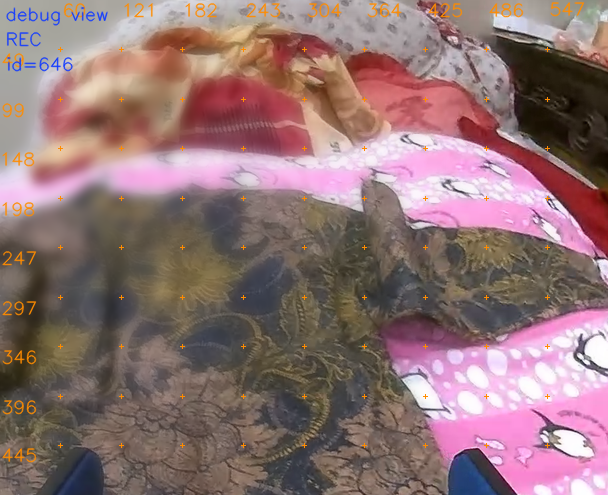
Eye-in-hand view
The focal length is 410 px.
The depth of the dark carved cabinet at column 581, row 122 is nine hundred ninety-four millimetres.
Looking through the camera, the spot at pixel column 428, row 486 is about two hundred sixteen millimetres away.
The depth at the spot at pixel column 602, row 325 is three hundred twenty-eight millimetres.
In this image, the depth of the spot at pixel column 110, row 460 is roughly two hundred thirty-one millimetres.
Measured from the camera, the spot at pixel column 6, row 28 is one thousand thirty-three millimetres away.
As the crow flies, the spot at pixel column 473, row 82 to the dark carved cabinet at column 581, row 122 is three hundred fifty-one millimetres.
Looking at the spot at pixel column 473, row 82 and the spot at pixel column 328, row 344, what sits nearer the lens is the spot at pixel column 328, row 344.
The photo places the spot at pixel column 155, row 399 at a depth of two hundred eighty-two millimetres.
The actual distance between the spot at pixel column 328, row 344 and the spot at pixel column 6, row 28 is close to one thousand five hundred forty-nine millimetres.
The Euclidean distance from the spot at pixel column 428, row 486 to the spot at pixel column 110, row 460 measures two hundred fifteen millimetres.
